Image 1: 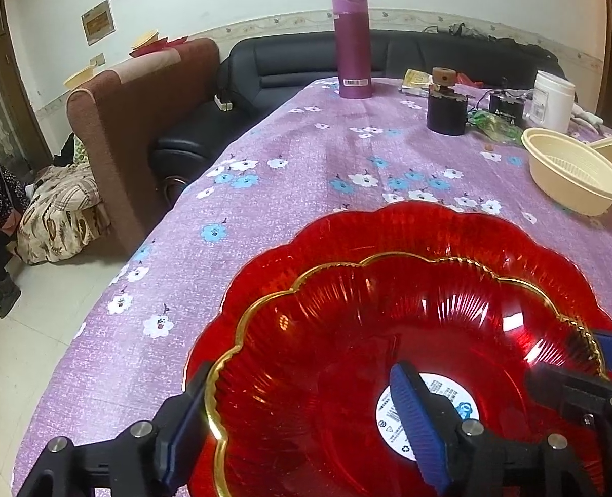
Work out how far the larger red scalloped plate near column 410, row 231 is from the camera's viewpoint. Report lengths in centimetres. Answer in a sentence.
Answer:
The larger red scalloped plate near column 410, row 231 is at a depth of 16.8 cm.
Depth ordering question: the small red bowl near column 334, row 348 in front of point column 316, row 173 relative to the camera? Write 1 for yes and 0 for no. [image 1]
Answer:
1
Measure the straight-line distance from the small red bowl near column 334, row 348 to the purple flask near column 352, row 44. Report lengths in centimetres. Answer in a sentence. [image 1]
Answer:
The distance of the small red bowl near column 334, row 348 from the purple flask near column 352, row 44 is about 54.3 cm.
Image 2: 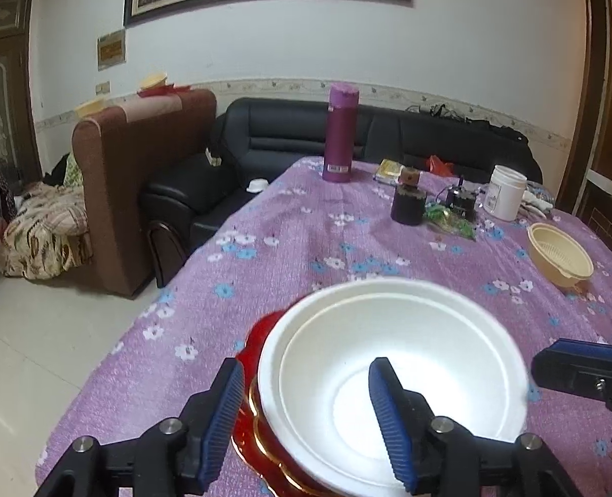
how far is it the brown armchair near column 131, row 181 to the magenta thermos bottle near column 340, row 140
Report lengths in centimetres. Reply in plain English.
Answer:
Straight-line distance, the brown armchair near column 131, row 181 to the magenta thermos bottle near column 340, row 140: 103.1 cm.
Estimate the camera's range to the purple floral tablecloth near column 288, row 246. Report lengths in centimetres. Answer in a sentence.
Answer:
The purple floral tablecloth near column 288, row 246 appears at a camera distance of 41.3 cm.
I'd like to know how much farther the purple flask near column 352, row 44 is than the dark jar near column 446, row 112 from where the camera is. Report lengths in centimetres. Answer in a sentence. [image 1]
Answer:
Taking the dark jar near column 446, row 112 as the reference, the purple flask near column 352, row 44 is farther away by 10.8 cm.
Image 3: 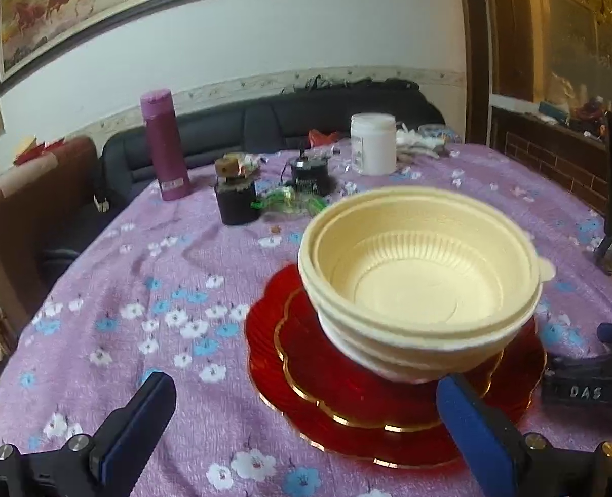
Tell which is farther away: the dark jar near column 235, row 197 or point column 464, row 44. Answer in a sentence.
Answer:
Of the dark jar near column 235, row 197 and point column 464, row 44, the camera is farther from point column 464, row 44.
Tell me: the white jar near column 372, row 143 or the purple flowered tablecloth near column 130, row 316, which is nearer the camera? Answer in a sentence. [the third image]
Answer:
Of the two, the white jar near column 372, row 143 and the purple flowered tablecloth near column 130, row 316, the one nearest the camera is the purple flowered tablecloth.
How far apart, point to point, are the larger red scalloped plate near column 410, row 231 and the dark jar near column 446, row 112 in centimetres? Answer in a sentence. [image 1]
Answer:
A straight line from the larger red scalloped plate near column 410, row 231 to the dark jar near column 446, row 112 would be 30.1 cm long.
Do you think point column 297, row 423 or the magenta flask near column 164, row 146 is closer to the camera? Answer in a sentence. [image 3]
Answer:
Checking point column 297, row 423 against the magenta flask near column 164, row 146, the one with less depth is point column 297, row 423.
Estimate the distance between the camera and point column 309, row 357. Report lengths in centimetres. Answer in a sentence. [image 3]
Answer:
Point column 309, row 357 appears at a camera distance of 21.0 cm.
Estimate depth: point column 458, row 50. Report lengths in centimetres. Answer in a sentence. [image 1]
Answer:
Point column 458, row 50 has a depth from the camera of 116.5 cm.
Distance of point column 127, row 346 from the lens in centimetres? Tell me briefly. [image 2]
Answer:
The depth of point column 127, row 346 is 25.0 cm.
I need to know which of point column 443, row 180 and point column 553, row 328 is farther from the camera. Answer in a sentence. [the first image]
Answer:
In terms of distance to the camera, between point column 443, row 180 and point column 553, row 328 the larger belongs to point column 443, row 180.
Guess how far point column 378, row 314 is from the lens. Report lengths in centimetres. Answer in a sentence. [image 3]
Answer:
The camera is separated from point column 378, row 314 by 13.3 cm.
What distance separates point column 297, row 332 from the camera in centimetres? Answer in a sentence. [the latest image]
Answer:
Relative to the camera, point column 297, row 332 sits at a depth of 22.4 cm.
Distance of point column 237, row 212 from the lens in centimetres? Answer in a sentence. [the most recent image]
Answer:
Looking through the camera, point column 237, row 212 is about 42.9 cm away.
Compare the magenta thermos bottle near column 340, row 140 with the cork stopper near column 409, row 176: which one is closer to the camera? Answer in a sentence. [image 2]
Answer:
Between the cork stopper near column 409, row 176 and the magenta thermos bottle near column 340, row 140, the nearer to the camera turns out to be the cork stopper.
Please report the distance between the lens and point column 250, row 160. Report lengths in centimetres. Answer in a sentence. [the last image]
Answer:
The camera sees point column 250, row 160 at a depth of 61.9 cm.
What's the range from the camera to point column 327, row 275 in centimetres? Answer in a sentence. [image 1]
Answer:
Point column 327, row 275 appears at a camera distance of 15.3 cm.
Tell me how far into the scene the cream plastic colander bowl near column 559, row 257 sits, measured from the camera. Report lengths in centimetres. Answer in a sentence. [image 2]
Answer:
The z-distance from the camera to the cream plastic colander bowl near column 559, row 257 is 45.6 cm.
